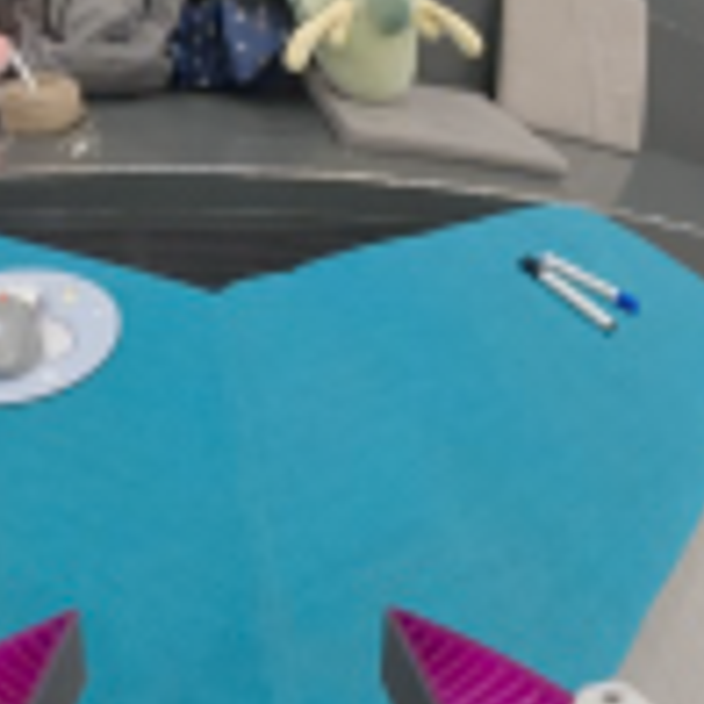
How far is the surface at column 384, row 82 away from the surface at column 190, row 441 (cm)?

approximately 94.1 cm

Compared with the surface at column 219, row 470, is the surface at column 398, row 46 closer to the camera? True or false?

false

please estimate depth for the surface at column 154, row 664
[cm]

approximately 29.9 cm

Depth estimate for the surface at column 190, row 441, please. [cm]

approximately 43.8 cm

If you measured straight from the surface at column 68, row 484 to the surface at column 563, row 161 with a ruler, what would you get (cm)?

approximately 109.5 cm

